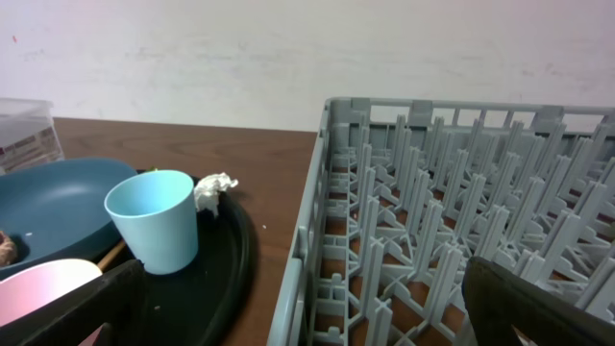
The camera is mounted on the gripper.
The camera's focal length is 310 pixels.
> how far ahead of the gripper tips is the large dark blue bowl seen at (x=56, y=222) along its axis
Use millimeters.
About 242 mm.
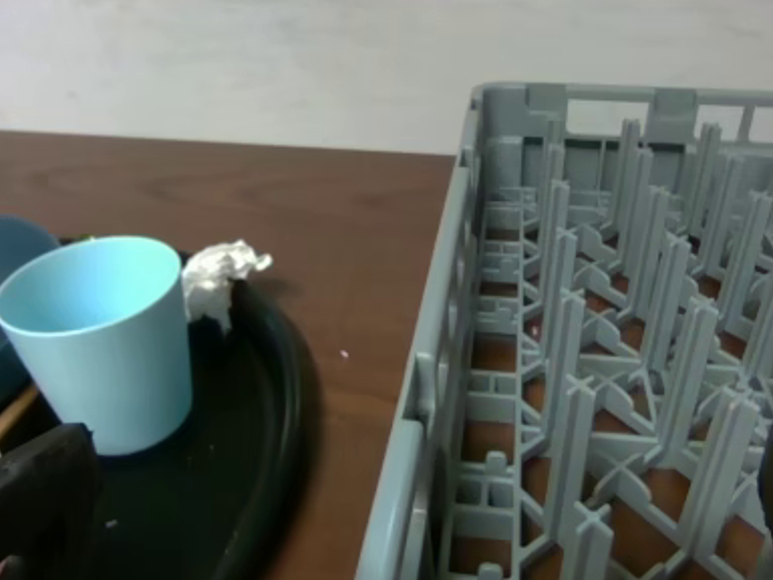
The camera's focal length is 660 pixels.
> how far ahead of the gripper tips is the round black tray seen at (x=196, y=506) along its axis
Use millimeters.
About 139 mm.
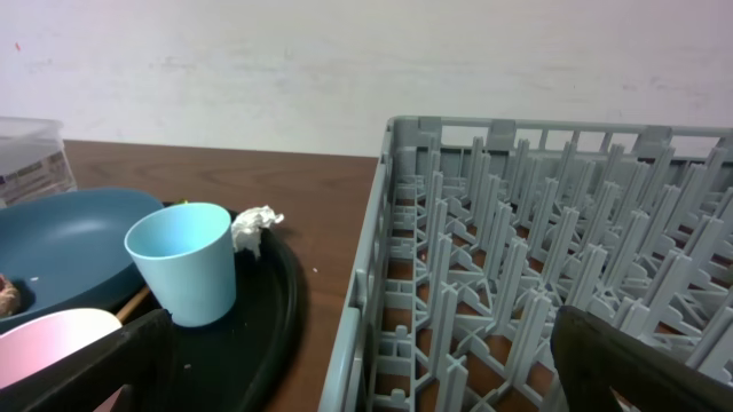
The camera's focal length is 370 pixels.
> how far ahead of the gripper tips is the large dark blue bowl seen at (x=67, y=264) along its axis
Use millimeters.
About 242 mm.
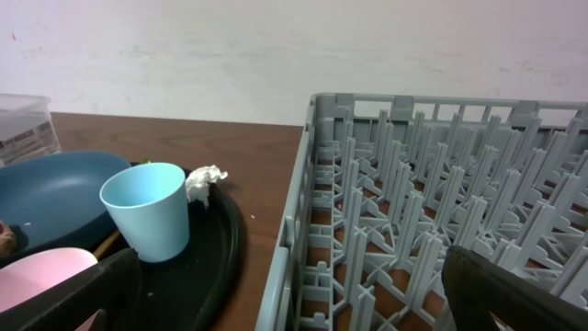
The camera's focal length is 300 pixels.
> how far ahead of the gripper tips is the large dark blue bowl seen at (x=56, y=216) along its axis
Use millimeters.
About 236 mm.
